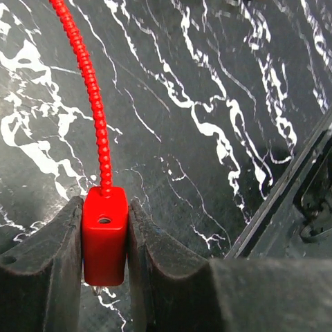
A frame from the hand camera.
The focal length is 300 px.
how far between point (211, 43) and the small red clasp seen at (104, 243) Between point (211, 43) and the small red clasp seen at (104, 243), the distance is 26.2 cm.
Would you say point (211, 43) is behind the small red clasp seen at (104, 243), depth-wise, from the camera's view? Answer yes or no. yes
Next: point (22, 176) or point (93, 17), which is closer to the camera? Comparing how far point (22, 176) and point (93, 17) are from the camera, the nearer is point (22, 176).
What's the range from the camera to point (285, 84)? The depth of point (285, 84) is 39.1 cm.
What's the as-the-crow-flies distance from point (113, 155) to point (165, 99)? The estimated distance from point (165, 99) to point (113, 155) is 7.6 cm.
